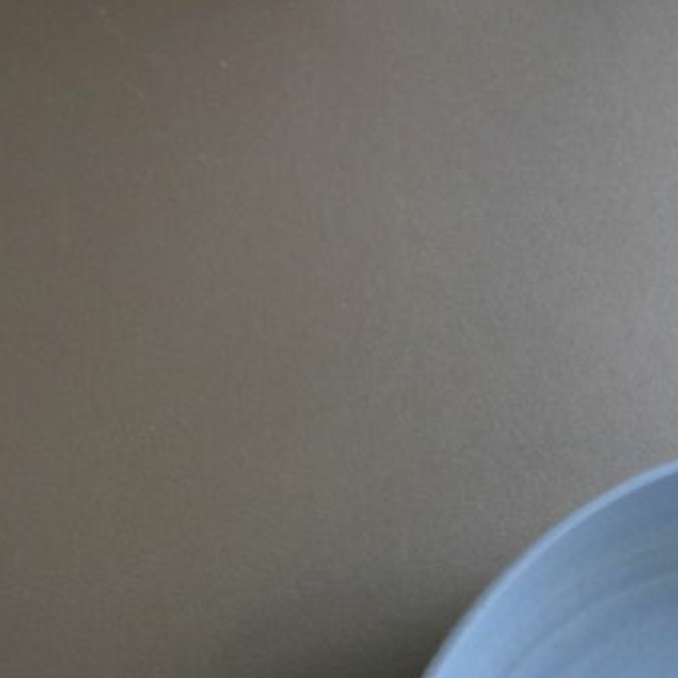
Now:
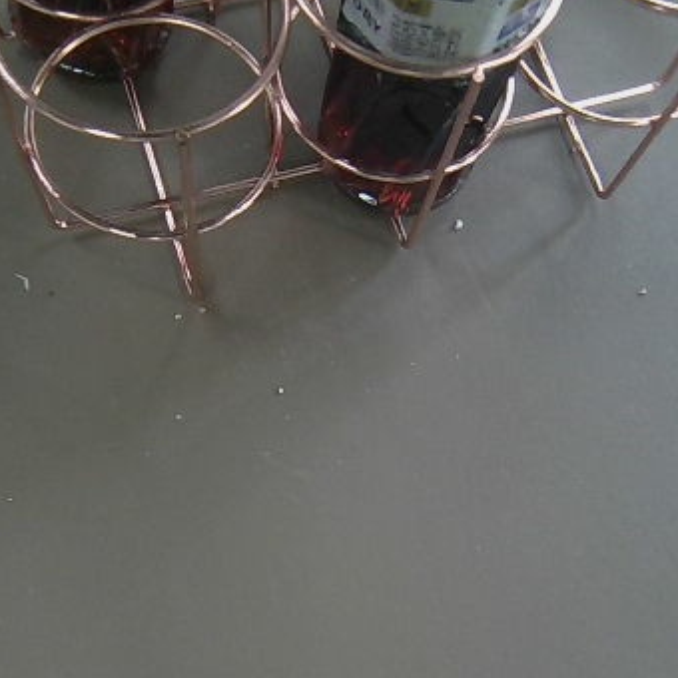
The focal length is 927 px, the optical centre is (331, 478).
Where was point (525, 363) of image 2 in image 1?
[531, 31]
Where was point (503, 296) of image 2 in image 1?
out of view
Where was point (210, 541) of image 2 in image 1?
out of view
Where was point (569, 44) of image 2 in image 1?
out of view
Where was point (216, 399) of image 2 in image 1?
out of view
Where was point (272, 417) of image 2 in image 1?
out of view
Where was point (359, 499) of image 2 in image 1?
[248, 127]
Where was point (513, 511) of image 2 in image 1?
[487, 219]
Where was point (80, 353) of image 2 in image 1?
out of view
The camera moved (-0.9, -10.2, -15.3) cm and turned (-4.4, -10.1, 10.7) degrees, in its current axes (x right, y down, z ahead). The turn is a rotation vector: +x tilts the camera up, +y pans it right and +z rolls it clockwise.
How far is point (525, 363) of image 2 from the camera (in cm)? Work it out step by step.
Same point in image 1: (531, 31)
Lens distortion: small
With the camera's turn undone = (531, 31) rotated by (4.4, 10.1, -10.7) degrees = (619, -134)
Parallax in y = -134 − 363 = -497 px
Pixels from centre = -134 − 478 = -612 px
Depth = (focal length × move down − pixels from centre × move ahead) ÷ parallax = (927 × (-10.2) − (-612) × (-15.3)) ÷ (-497) = (-9455.4 − 9363.6) ÷ (-497) = -18819 ÷ (-497) = 37.9 cm
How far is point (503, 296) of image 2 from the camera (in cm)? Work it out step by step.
Same point in image 1: out of view, so can't triangulate
Depth by eye ≈ 38.3 cm
